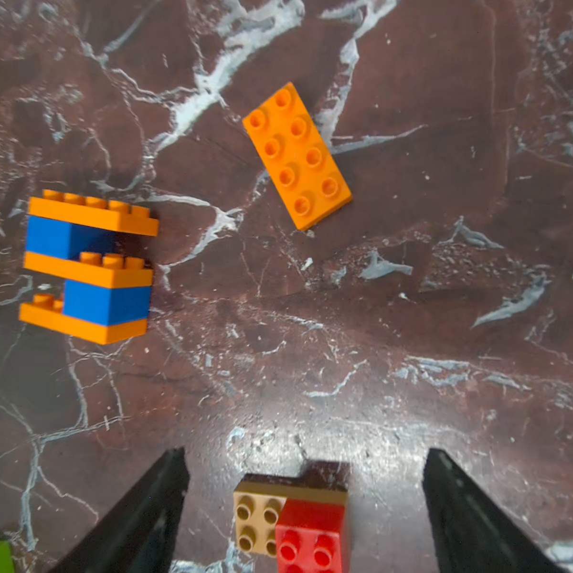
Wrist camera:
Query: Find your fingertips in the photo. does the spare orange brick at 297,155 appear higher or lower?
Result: higher
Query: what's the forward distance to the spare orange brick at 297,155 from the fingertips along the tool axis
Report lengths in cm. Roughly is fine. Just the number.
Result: 11
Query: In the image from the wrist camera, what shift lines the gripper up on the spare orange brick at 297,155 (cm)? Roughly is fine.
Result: 0 left and 7 up
